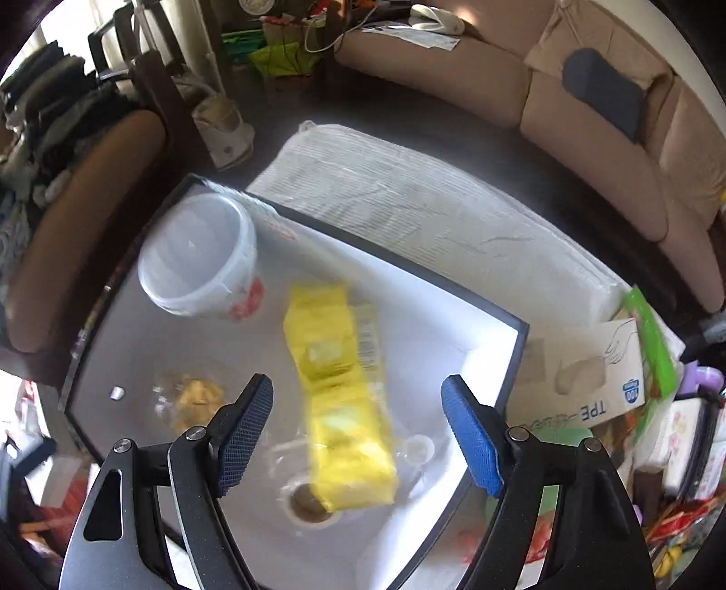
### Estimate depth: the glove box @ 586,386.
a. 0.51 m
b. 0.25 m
b

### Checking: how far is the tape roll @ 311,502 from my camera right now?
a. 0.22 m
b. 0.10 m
a

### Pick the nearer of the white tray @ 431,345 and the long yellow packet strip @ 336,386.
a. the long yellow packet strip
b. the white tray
a

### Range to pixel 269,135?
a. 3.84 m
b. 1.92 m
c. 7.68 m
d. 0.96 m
d

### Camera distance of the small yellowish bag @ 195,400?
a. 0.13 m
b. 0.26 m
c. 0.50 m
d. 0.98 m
b

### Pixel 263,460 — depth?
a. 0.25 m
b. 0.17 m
a

